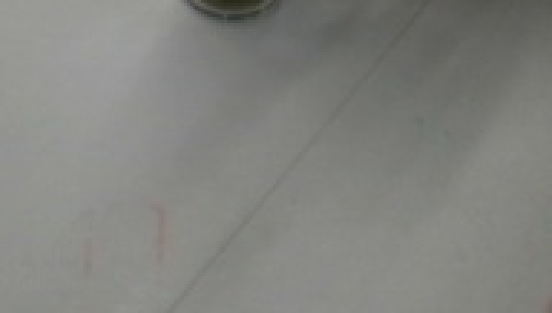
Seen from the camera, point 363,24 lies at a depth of 25 cm.
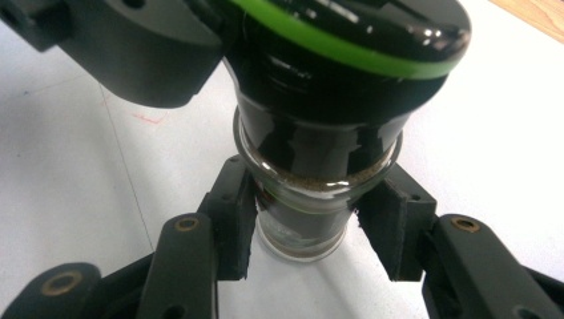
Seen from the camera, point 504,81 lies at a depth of 19 cm.
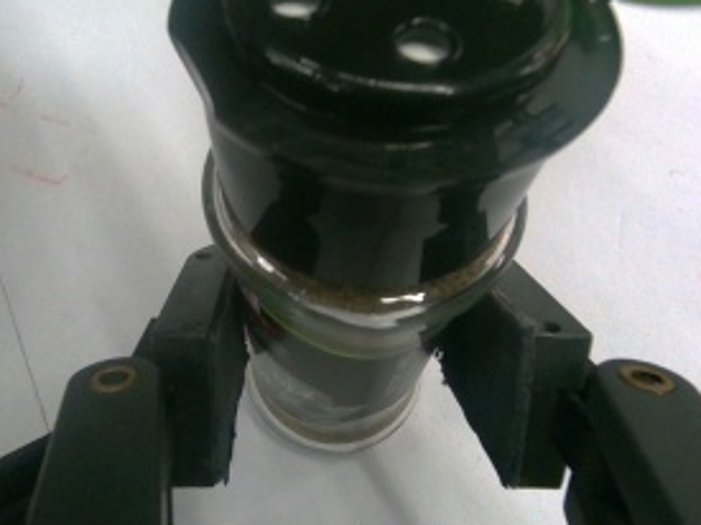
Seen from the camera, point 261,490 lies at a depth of 12 cm.
